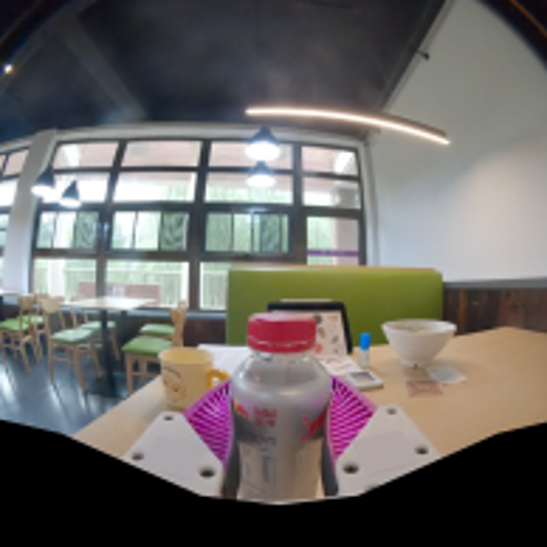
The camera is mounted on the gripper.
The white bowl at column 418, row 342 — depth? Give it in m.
The range from the camera to the white bowl at column 418, row 342 is 0.455 m.
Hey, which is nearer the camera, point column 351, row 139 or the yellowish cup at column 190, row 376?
Comparing how far point column 351, row 139 and the yellowish cup at column 190, row 376 are from the camera, the nearer is the yellowish cup at column 190, row 376.
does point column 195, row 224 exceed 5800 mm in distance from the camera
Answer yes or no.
No
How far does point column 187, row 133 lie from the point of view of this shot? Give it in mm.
The estimated depth of point column 187, row 133 from the camera is 2989 mm.
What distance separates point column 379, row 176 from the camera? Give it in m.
The estimated depth of point column 379, row 176 from the camera is 2.817 m.
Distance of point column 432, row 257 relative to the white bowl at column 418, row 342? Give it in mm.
Going straight from the white bowl at column 418, row 342 to point column 432, row 257 covers 1683 mm.
